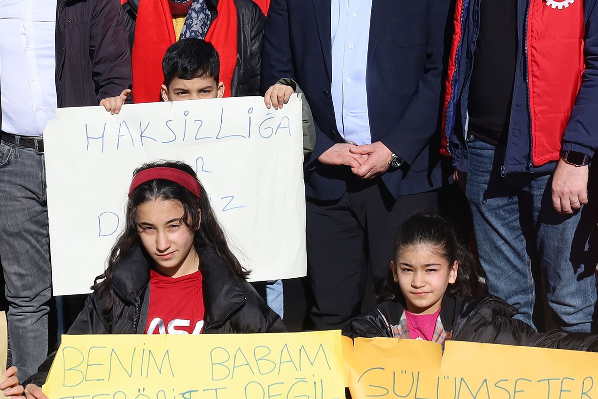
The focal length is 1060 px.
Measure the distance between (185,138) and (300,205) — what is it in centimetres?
49

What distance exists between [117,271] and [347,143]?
38.7 inches

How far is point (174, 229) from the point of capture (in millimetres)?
3543

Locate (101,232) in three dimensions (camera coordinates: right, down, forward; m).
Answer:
(-0.73, 0.12, 3.87)

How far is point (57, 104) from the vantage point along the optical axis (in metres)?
3.95

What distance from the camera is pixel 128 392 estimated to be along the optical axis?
10.4 feet

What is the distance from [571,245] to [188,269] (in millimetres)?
1327

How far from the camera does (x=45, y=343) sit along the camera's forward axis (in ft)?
13.6

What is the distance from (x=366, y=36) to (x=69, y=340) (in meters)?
1.55

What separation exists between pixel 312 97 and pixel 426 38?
47 cm

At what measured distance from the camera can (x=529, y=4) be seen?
364cm

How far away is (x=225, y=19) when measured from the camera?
438 cm

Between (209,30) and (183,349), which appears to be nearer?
(183,349)

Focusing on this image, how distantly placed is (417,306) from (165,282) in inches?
33.4

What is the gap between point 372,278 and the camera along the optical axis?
4052 mm

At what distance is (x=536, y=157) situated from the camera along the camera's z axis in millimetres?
3664

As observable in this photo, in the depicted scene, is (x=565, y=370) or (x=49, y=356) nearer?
(x=565, y=370)

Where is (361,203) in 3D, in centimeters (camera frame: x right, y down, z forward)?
(23, 1, 395)

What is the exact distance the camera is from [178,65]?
157 inches

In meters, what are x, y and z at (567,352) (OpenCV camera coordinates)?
(0.78, 0.45, 3.21)
